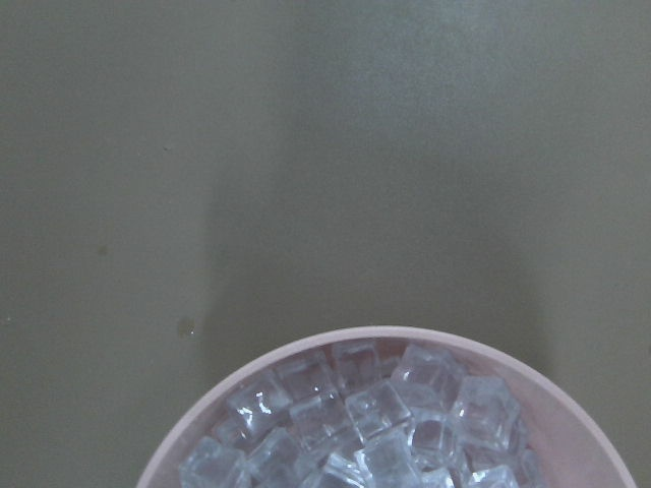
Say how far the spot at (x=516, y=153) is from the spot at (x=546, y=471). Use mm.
169 millimetres.

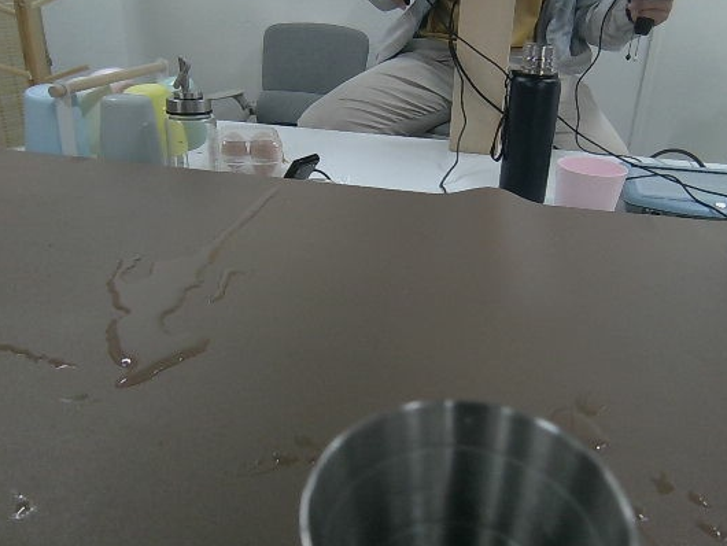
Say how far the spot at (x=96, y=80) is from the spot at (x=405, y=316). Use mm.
593 millimetres.

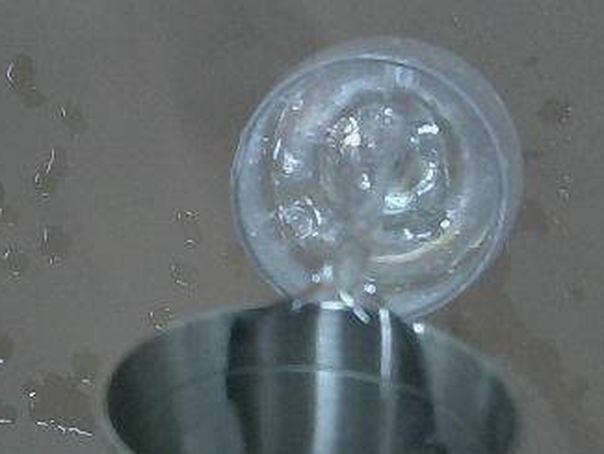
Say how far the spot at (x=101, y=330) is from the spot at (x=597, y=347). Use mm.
230 millimetres.

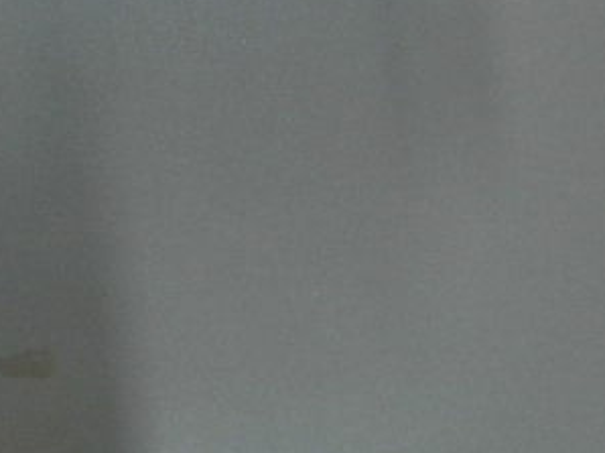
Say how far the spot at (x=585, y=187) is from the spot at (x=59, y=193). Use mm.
197 millimetres.

